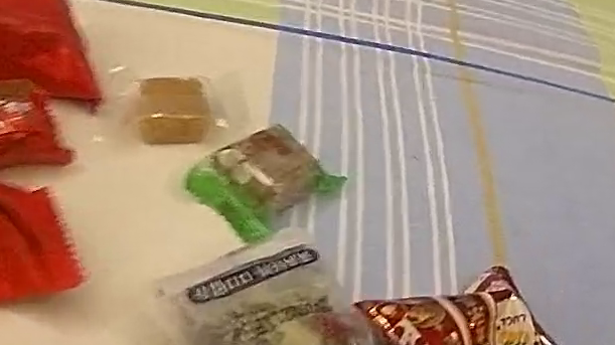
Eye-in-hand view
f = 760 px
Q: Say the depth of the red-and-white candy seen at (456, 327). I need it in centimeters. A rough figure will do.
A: 18cm
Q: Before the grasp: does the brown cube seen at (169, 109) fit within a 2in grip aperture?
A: yes
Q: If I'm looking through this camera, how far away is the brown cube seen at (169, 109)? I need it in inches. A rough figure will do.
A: 9in
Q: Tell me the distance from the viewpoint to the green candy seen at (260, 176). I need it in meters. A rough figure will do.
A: 0.21m
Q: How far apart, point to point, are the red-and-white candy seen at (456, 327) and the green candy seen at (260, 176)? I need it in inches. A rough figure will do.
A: 3in
